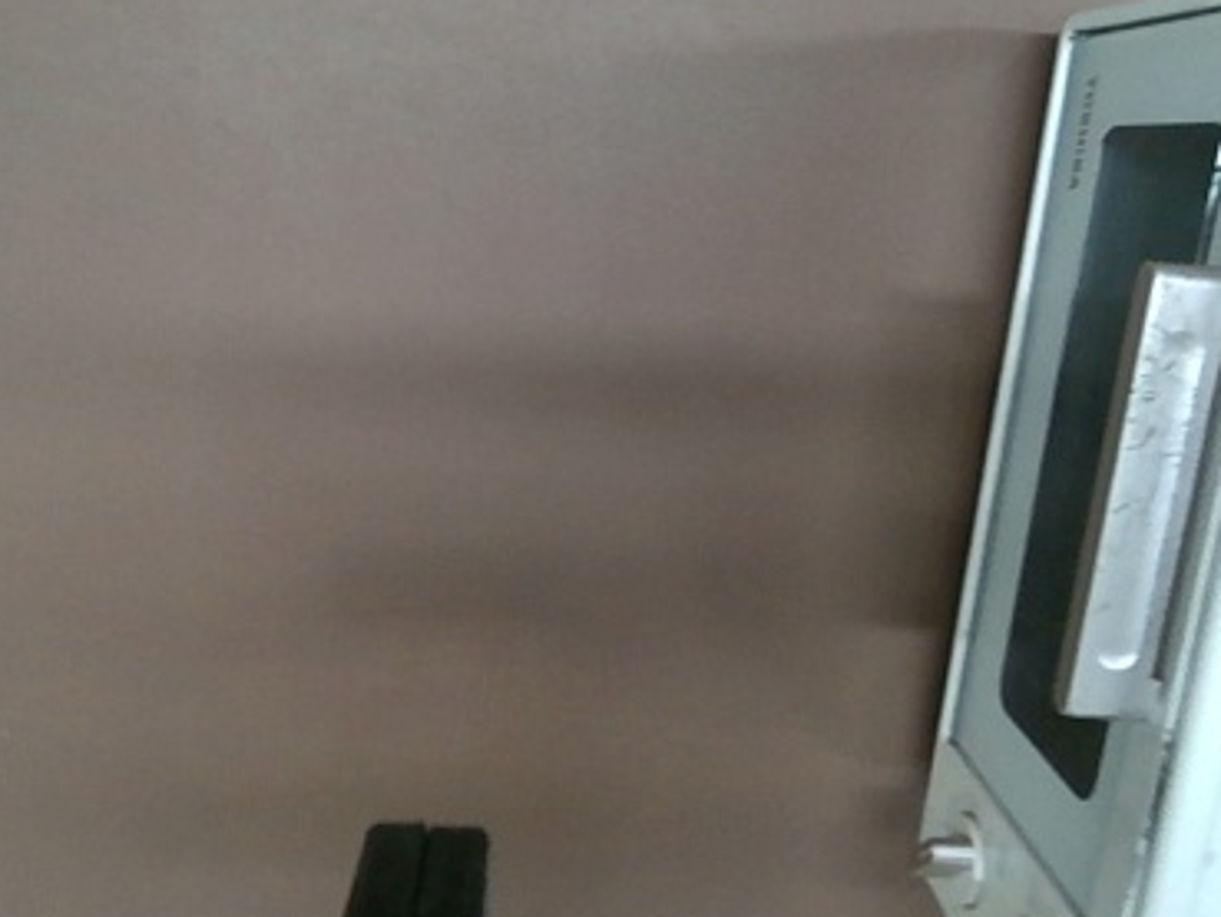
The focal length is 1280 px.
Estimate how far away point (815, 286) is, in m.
0.537
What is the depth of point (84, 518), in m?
0.556
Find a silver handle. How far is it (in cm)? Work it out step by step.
Pixel: (1189, 306)
Opposite edges: (1096, 717), (1199, 265)
Apparent size = √((1199 − 1096)² + (717 − 265)²) = 464 px
Real size ≈ 13.4 cm
Depth = focal length × real size / apparent size = 1280 × 13.4 / 464 = 37.0 cm
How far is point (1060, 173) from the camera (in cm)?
48.9
